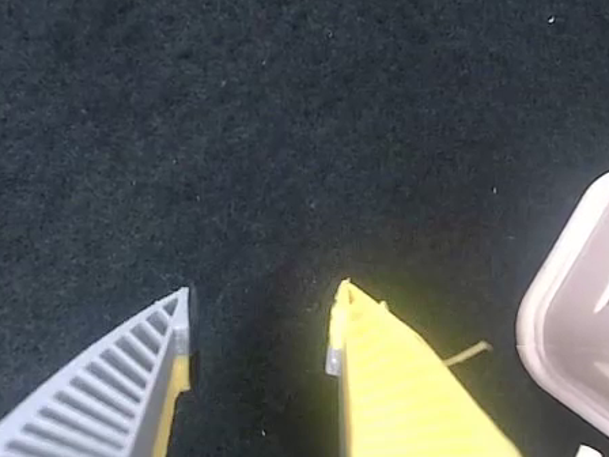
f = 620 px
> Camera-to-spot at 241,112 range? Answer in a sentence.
The depth at the spot at 241,112 is 0.170 m.
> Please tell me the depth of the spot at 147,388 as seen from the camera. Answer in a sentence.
The spot at 147,388 is at a depth of 0.094 m.
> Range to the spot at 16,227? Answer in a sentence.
Seen from the camera, the spot at 16,227 lies at a depth of 0.154 m.
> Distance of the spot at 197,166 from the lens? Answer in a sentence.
The camera sees the spot at 197,166 at a depth of 0.165 m.
